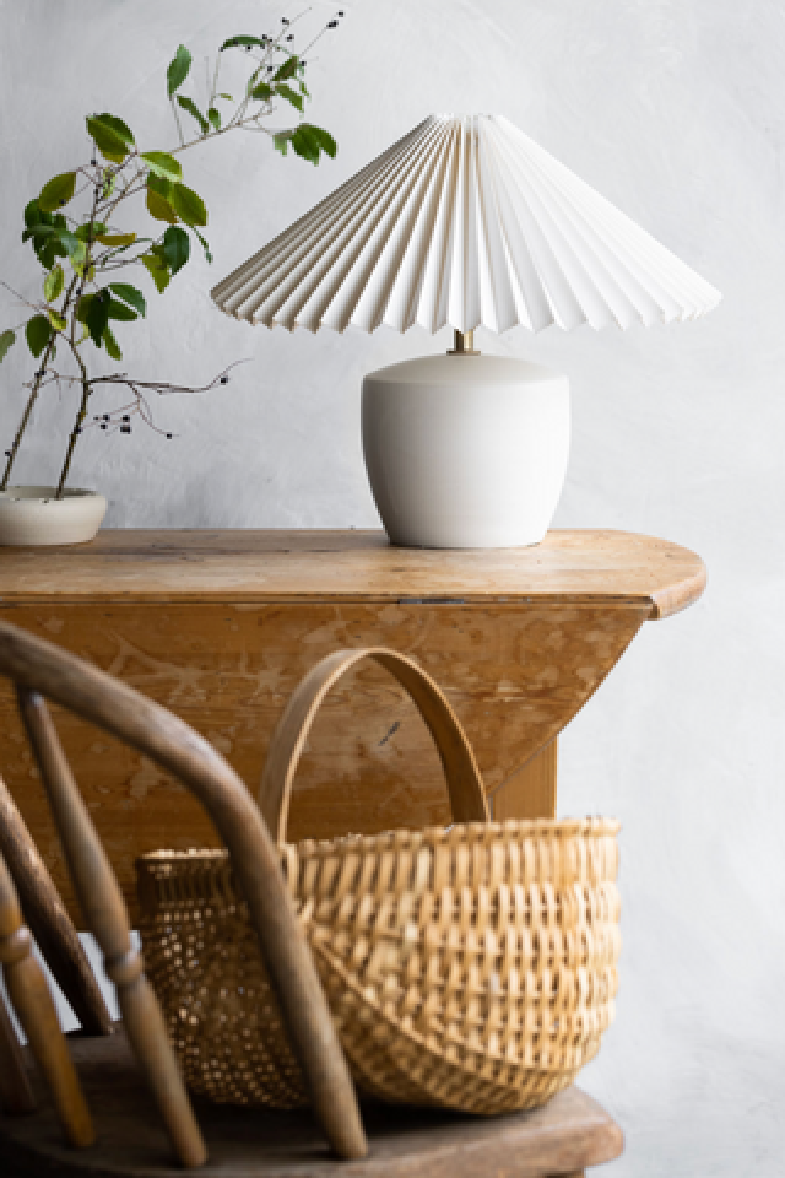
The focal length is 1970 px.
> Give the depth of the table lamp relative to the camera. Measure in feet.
6.5
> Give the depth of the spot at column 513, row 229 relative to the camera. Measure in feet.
6.6
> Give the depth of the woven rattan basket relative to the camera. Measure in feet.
4.2
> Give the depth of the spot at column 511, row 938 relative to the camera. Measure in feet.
4.3
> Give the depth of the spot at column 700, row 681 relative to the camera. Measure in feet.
8.6
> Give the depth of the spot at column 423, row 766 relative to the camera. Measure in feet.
6.3
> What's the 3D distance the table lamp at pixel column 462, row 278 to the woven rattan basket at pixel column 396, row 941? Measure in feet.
2.8
